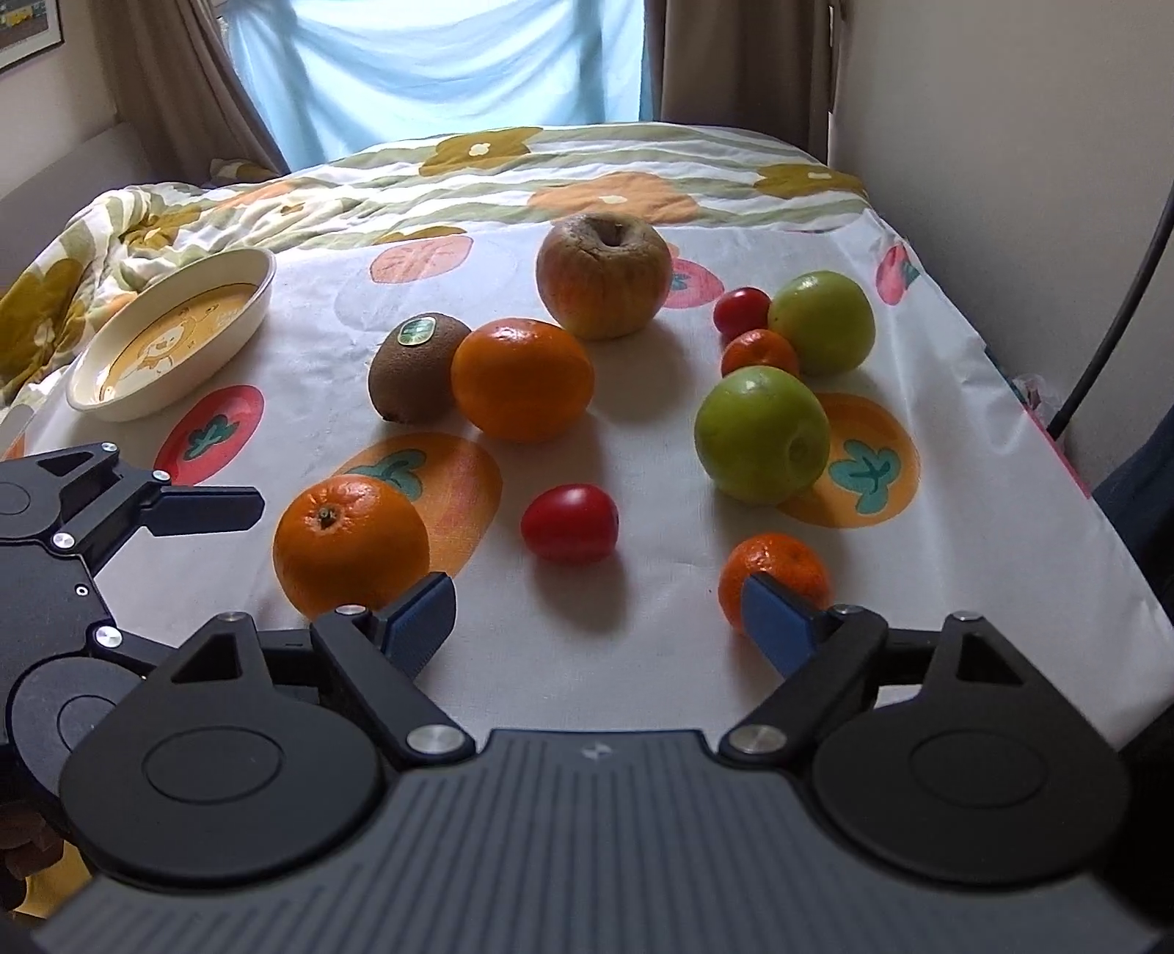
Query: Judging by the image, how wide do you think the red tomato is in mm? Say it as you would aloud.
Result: thirty-six millimetres
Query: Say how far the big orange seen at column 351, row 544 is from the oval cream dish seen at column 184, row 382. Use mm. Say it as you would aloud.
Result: two hundred fifteen millimetres
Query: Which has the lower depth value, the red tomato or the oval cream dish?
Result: the red tomato
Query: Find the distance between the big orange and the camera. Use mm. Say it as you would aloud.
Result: one hundred sixty-four millimetres
